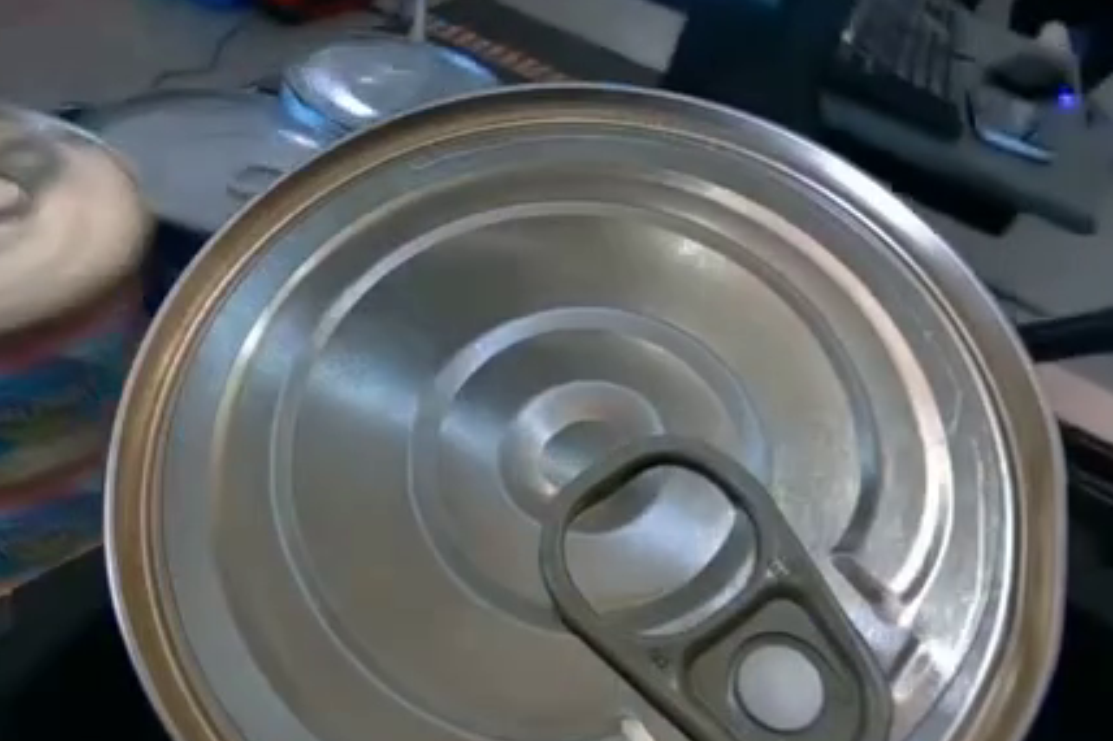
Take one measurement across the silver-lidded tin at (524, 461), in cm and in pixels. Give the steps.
True span ~ 8.5 cm
Edge pixels: (110, 461), (1057, 461)
Span in the image = 1057 - 110 = 947 px
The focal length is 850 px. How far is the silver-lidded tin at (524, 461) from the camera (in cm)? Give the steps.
Depth = focal length * true span / span in the image = 850 * 8.5 / 947 = 7.6 cm
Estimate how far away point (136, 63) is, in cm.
238.5
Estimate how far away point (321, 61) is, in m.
0.32
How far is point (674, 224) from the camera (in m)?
0.09
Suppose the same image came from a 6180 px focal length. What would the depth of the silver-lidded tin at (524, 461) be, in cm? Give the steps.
Depth = focal length * true span / span in the image = 6180 * 8.5 / 947 = 55.5 cm
